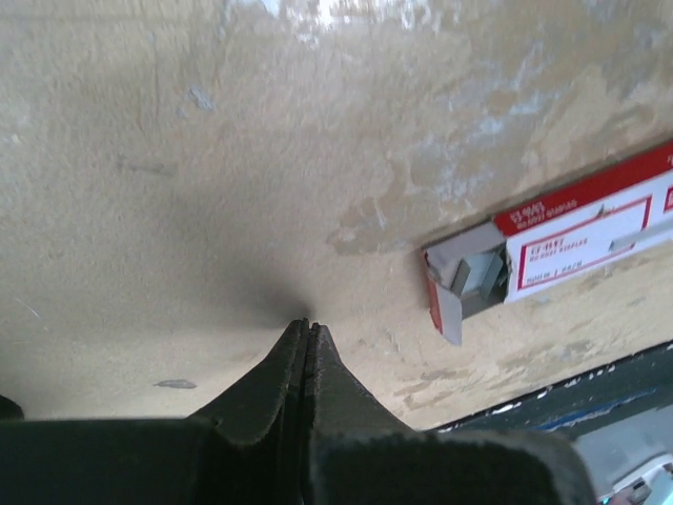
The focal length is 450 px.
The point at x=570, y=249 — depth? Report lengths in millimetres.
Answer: 147 mm.
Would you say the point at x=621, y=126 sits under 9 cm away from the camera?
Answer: no
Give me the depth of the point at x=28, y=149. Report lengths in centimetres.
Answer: Looks like 8.8 cm.
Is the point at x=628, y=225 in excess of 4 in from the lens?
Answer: yes
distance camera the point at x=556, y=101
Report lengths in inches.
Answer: About 4.6 in.
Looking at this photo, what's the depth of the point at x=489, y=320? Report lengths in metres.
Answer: Looks like 0.193 m.
